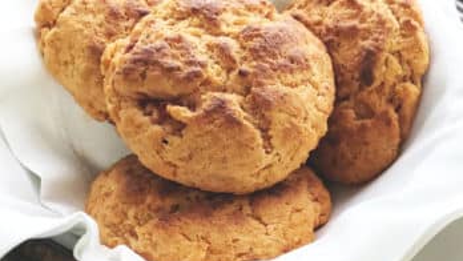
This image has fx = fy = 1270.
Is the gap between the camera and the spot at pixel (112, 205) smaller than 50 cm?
yes
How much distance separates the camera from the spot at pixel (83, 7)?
37.9 cm
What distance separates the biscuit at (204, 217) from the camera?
37.1 cm
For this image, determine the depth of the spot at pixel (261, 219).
37.4 cm
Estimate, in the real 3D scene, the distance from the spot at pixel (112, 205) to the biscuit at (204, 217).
2.9 cm
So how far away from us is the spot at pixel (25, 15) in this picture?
39.8 cm
